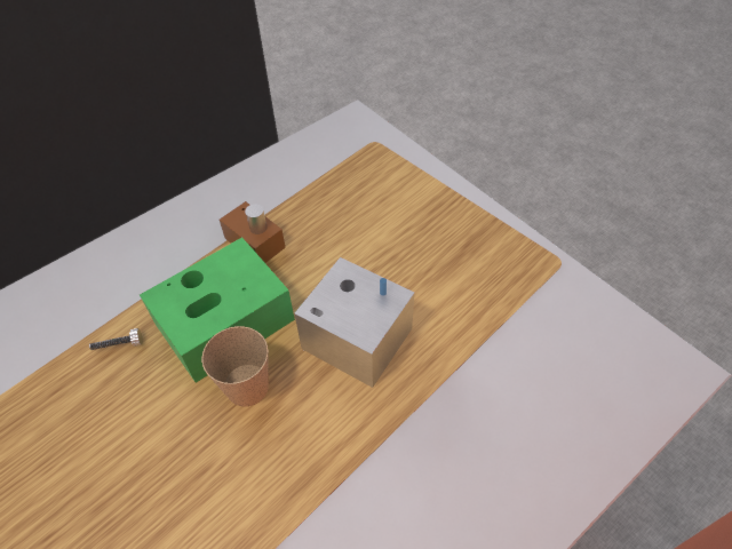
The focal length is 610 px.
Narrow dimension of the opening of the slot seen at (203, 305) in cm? 1.9cm
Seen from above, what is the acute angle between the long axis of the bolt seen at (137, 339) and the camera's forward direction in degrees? 78°
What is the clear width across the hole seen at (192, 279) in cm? 2.4cm
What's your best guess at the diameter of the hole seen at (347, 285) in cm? 1.6cm
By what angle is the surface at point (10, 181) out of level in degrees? 90°
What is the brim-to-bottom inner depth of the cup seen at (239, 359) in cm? 6.1cm
